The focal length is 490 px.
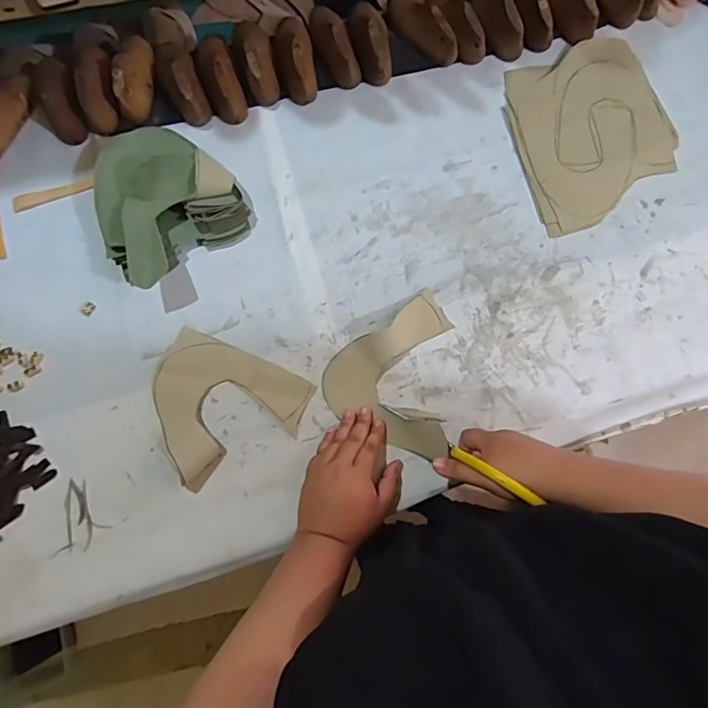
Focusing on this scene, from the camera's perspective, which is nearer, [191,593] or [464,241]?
[464,241]

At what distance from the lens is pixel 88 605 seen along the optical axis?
554mm

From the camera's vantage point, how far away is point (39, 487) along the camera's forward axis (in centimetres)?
59.5

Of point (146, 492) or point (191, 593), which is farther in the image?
point (191, 593)

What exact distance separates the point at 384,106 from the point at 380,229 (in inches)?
7.63

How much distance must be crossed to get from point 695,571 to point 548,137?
23.04 inches

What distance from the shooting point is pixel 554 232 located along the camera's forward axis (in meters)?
0.623

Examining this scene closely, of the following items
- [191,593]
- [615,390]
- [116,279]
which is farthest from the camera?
[191,593]

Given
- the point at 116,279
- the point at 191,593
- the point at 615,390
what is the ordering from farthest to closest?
the point at 191,593, the point at 116,279, the point at 615,390

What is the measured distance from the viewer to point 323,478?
1.744 feet

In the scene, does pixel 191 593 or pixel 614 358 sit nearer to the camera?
pixel 614 358

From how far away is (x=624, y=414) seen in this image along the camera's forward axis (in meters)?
0.569

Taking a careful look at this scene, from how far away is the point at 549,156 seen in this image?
0.637 m

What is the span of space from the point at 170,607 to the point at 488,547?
1215 mm

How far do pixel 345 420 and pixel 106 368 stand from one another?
0.298 m

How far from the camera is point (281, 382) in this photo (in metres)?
0.600

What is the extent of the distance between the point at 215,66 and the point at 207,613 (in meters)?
1.217

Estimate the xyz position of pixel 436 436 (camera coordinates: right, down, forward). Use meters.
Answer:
(0.091, 0.088, 0.533)

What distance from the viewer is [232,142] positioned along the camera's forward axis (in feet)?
2.214

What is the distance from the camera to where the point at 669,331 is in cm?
59.0

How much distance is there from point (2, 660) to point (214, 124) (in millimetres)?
1398

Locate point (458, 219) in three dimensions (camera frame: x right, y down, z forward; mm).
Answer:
(140, -180, 638)

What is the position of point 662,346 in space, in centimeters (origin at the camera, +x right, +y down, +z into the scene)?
(38.6, -1.0, 58.7)
